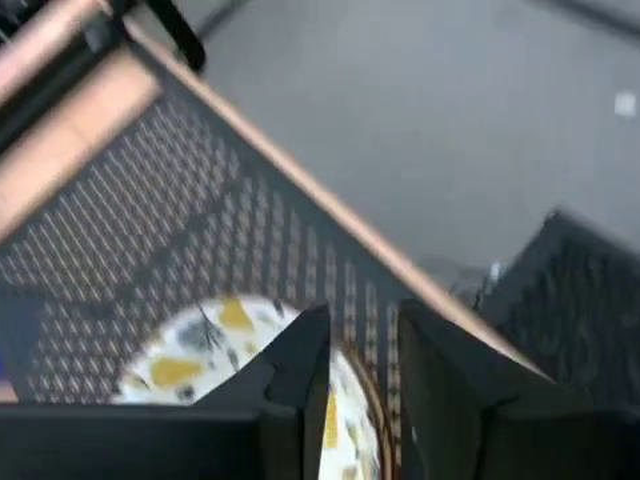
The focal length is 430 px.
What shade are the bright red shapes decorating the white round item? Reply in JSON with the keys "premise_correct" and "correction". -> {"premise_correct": false, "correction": "The shapes on the white round item are yellow and grey, not bright red."}
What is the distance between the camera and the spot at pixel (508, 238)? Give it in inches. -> About 45 inches
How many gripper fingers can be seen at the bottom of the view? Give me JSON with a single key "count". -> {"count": 2}
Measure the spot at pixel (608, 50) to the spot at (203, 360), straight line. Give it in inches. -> About 59 inches
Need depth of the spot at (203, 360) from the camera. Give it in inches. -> About 9 inches
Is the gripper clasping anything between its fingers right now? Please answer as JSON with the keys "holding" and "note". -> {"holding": false, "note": "The fingers are apart with nothing gripped between them."}
